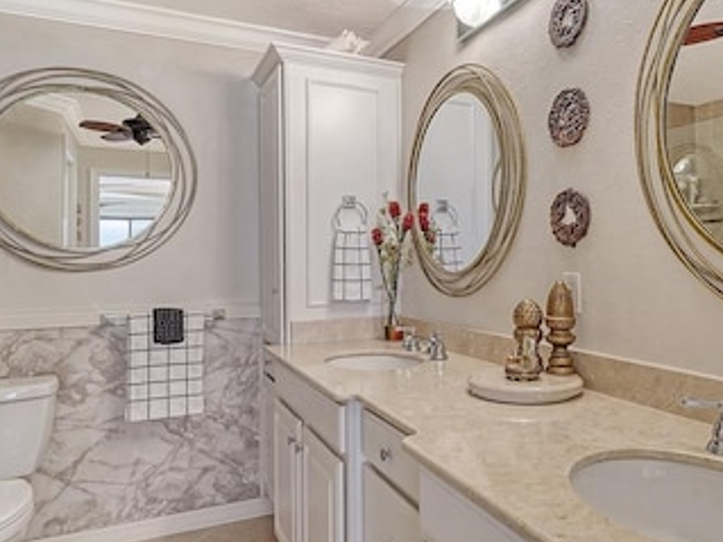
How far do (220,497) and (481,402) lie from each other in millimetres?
1962

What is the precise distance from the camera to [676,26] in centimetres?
125

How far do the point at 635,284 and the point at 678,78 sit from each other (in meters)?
0.51

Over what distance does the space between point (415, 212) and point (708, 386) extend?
1578mm

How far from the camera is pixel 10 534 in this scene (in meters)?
2.08

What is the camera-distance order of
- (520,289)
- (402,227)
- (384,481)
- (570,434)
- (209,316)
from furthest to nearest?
(209,316) → (402,227) → (520,289) → (384,481) → (570,434)

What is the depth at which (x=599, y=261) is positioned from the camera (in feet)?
5.00

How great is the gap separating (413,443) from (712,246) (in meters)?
0.77

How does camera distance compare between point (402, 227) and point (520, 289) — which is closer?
point (520, 289)

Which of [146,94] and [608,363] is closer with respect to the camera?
[608,363]

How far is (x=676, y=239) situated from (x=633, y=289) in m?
0.19

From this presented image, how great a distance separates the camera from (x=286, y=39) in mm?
3124

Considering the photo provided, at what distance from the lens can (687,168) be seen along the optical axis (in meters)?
1.24

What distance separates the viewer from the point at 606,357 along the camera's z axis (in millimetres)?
1491

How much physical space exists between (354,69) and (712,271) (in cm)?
196

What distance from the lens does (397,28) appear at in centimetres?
278

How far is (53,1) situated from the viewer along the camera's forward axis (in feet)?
9.08

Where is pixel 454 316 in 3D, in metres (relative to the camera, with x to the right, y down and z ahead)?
(0.39, 0.18, 2.30)

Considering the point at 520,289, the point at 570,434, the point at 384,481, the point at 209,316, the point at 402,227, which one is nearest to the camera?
the point at 570,434

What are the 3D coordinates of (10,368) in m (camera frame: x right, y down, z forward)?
(-1.45, 0.41, 2.75)

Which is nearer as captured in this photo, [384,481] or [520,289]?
[384,481]

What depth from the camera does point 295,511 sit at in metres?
2.17

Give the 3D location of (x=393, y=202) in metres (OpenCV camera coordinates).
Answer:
(0.16, -0.31, 2.64)
